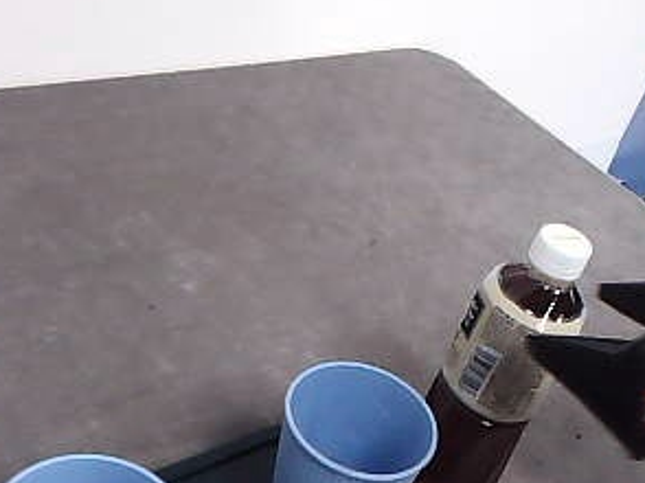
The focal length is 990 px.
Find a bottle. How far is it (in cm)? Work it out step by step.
Position in the image: (483, 394)
Endpoints: (451, 349), (538, 396)
Span in the image = sqrt((538 - 451)^2 + (396 - 349)^2) = 99 px
Physical span: about 5.7 cm
Distance from the camera = focal length * physical span / span in the image = 990 * 5.7 / 99 = 57.0 cm
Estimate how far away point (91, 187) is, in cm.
80.1
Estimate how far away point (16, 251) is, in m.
0.716
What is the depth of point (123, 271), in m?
0.737
